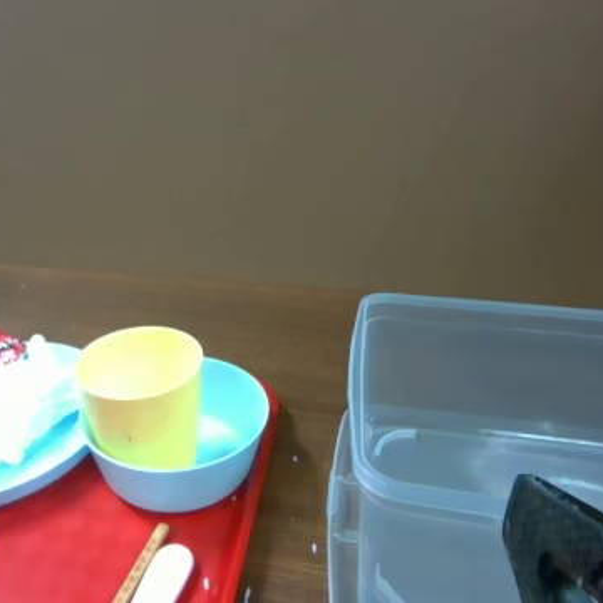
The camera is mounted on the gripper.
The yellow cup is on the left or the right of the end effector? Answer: Easy: left.
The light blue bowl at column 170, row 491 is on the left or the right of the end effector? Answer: Easy: left.
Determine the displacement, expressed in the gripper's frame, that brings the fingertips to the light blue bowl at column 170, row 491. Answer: It's 1.7 inches to the left, 6.2 inches down and 6.5 inches forward in the gripper's frame.
